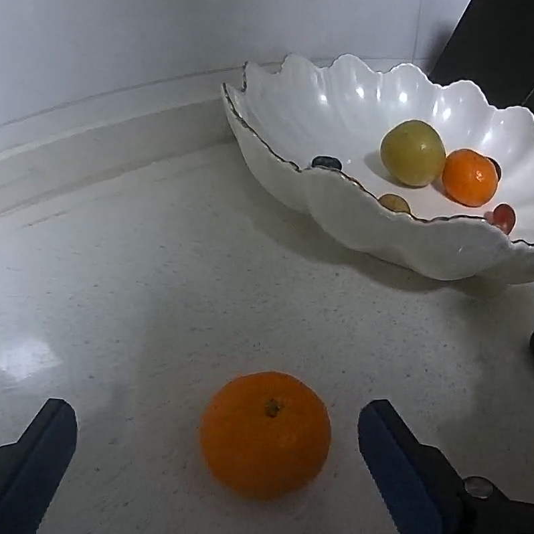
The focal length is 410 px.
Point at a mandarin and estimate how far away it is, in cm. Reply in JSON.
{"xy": [265, 434], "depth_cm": 12.4}
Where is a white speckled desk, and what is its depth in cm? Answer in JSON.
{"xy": [101, 307], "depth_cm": 21.1}
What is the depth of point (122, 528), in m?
0.132
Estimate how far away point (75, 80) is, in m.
0.259
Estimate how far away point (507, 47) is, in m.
0.264
